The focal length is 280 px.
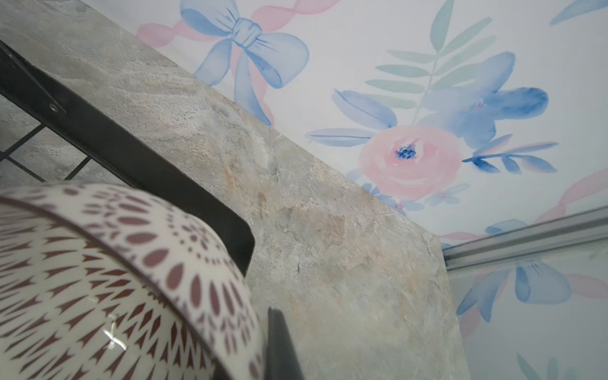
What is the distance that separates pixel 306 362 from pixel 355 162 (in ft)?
0.809

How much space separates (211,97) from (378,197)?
0.299m

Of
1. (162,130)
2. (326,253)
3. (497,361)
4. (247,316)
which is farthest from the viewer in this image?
(497,361)

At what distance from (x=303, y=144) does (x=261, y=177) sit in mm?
97

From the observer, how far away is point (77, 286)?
10.6 centimetres

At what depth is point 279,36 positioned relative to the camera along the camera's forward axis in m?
0.278

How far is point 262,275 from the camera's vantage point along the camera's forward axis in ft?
0.881

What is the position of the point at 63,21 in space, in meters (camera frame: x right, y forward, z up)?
(-0.229, 0.218, 0.152)

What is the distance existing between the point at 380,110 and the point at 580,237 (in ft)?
1.095

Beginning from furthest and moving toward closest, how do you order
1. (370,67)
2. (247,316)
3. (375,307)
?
(375,307)
(370,67)
(247,316)

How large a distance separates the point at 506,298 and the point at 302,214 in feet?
1.240

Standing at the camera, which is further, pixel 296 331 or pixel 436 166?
pixel 436 166

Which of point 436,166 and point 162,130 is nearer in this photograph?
point 162,130

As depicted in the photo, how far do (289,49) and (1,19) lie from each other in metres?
0.259

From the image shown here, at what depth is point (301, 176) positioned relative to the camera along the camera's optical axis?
1.188 feet

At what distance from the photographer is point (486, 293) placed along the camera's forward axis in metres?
0.526

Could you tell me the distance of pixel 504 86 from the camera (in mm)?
317

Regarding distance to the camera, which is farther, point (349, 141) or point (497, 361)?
point (497, 361)

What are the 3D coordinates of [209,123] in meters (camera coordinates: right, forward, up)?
(-0.107, 0.292, 0.070)

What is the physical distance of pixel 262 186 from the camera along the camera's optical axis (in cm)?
31.1

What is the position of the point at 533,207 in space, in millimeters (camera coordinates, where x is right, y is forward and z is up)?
(322, 462, -21)

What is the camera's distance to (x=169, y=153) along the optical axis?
0.809 ft

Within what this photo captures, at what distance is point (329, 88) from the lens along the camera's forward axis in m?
0.324
